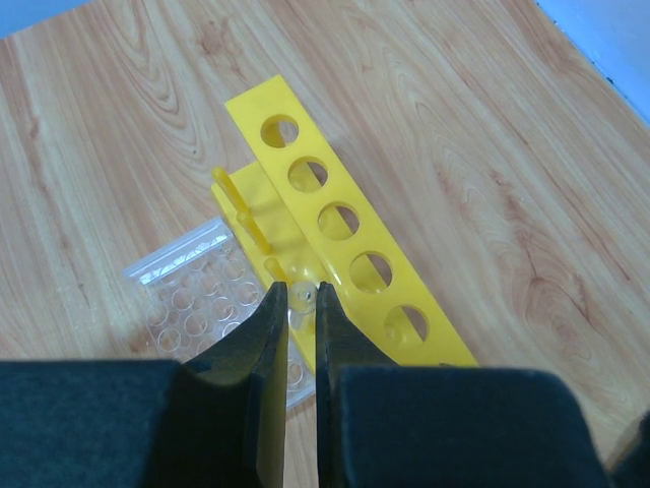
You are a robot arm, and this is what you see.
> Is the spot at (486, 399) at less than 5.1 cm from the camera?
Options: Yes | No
Yes
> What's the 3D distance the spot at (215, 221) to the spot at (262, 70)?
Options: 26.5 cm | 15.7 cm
15.7 cm
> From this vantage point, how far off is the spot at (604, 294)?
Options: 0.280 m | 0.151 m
0.280 m
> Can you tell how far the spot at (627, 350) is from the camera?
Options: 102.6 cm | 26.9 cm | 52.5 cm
26.9 cm
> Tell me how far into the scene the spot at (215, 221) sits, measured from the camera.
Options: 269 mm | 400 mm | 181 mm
269 mm
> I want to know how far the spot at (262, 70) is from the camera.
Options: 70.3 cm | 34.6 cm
34.6 cm
